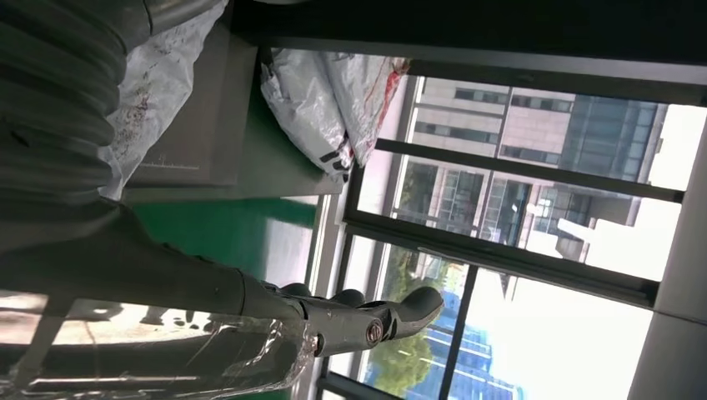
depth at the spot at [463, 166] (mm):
2398
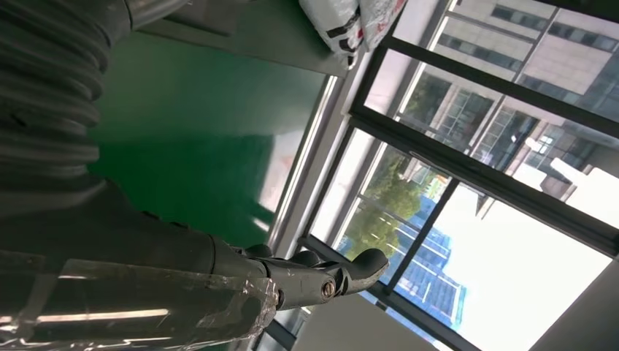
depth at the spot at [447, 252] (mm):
2386
